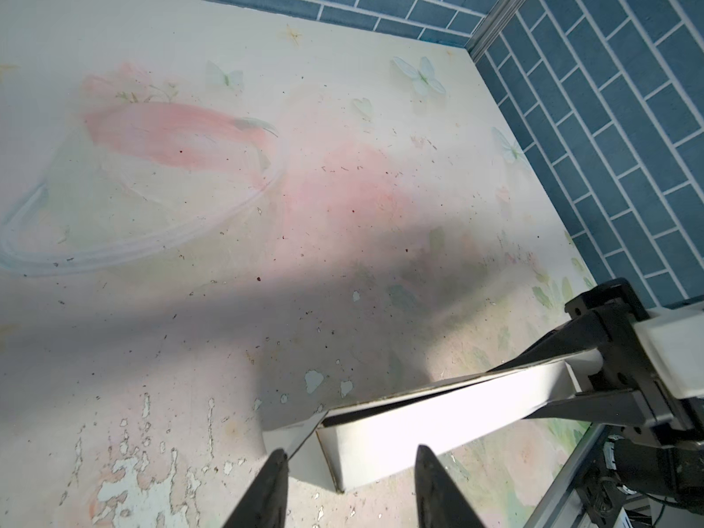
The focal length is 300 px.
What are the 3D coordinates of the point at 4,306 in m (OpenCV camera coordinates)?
(-0.248, 0.028, 0.207)

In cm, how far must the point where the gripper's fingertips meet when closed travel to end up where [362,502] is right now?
22.4

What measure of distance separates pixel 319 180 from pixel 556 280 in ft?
1.534

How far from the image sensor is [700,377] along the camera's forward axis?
0.428ft

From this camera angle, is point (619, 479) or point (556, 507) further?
point (619, 479)

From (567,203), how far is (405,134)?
44.8cm

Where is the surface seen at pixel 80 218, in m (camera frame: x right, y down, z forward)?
(-0.227, -0.035, 0.249)

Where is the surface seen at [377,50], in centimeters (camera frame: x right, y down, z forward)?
(4.5, -34.8, 55.2)

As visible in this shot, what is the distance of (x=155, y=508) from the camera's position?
198 millimetres

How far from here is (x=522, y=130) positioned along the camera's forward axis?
734 millimetres

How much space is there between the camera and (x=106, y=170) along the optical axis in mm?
273

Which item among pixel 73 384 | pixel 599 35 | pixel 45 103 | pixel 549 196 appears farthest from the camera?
pixel 549 196

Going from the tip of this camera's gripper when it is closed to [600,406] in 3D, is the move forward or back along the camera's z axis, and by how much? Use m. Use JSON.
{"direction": "forward", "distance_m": 0.095}

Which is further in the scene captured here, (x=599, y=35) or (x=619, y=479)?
(x=599, y=35)

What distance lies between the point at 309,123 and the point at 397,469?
1.277 feet

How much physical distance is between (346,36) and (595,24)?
48.1cm

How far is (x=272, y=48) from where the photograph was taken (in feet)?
1.412

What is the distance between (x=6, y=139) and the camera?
248mm

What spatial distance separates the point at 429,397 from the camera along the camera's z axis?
0.151 m

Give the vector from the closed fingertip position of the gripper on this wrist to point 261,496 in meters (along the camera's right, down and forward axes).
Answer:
(-0.020, -0.005, -0.021)

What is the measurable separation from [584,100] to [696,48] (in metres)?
0.146

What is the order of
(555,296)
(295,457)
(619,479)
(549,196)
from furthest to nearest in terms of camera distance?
1. (549,196)
2. (555,296)
3. (619,479)
4. (295,457)

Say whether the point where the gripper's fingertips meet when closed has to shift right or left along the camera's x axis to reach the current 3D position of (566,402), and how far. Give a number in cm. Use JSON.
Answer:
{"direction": "right", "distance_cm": 14.6}

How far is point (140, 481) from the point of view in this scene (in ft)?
0.657

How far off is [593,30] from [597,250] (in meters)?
0.397

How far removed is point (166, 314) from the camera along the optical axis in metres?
0.248

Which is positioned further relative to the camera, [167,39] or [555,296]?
[555,296]
